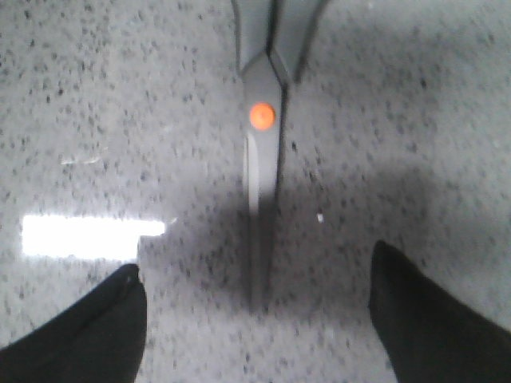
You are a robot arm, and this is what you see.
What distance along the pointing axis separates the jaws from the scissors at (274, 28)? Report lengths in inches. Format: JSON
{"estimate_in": 2.9}
